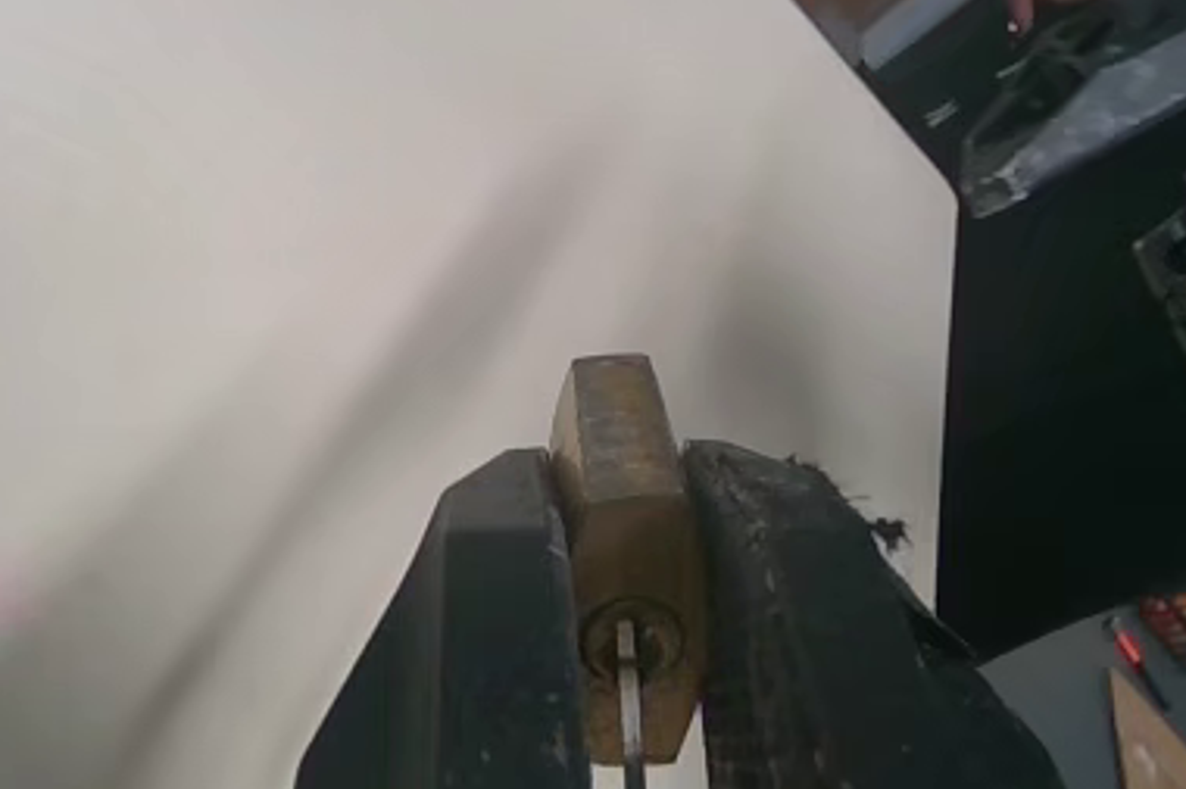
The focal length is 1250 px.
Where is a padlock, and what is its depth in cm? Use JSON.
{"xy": [625, 528], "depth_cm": 9.0}
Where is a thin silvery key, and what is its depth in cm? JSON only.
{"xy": [632, 768], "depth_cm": 8.8}
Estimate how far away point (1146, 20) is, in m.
0.157
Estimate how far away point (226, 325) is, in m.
0.200
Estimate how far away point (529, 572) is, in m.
0.079
